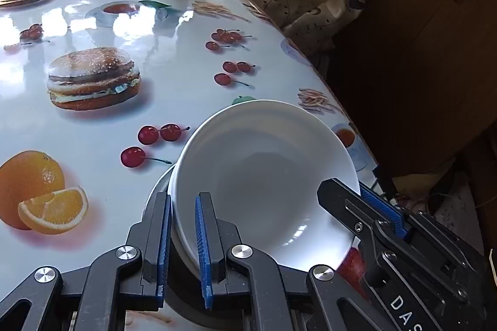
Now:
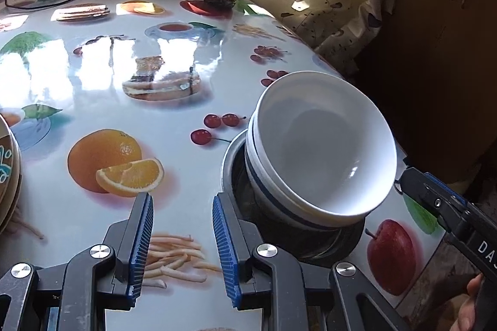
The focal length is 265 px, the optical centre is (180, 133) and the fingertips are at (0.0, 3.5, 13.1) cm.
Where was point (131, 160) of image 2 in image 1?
[53, 189]
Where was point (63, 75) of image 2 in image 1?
out of view
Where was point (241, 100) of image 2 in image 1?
[186, 105]
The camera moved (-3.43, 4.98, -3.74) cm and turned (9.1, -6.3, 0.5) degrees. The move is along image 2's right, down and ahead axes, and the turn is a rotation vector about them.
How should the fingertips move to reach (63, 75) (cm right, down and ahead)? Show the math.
In image 1: out of view, so can't triangulate
Depth by eye ≈ 27.8 cm
Right of the camera ≈ -13.3 cm
Down from the camera ≈ -6.7 cm
Offset = (right, down, depth) − fingertips = (-13.3, -6.7, 27.8) − (0.0, 3.5, 13.1) = (-13.3, -10.2, 14.7) cm
Is that point where the fingertips would close? no
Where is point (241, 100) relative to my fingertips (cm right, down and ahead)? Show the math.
In image 1: (186, 105)
Lens distortion: small
Corrected for the turn = (186, 105) rotated by (-9.1, 6.3, -0.5) degrees = (215, 147)
Shift in y = 147 − 100 = 47 px
Pixels from centre = 147 − 133 = 14 px
Depth = (focal length × move down − pixels from centre × move ahead) ÷ shift = (265 × 4.98 − 14 × (-3.74)) ÷ 47 = (1319.7 − (-52.36)) ÷ 47 = 1372.06 ÷ 47 = 29.2 cm
Right of the camera ≈ 6.9 cm
Down from the camera ≈ -3.7 cm
Offset = (right, down, depth) − fingertips = (6.9, -3.7, 29.2) − (0.0, 3.5, 13.1) = (6.9, -7.2, 16.1) cm
Is that point where the fingertips would close? no
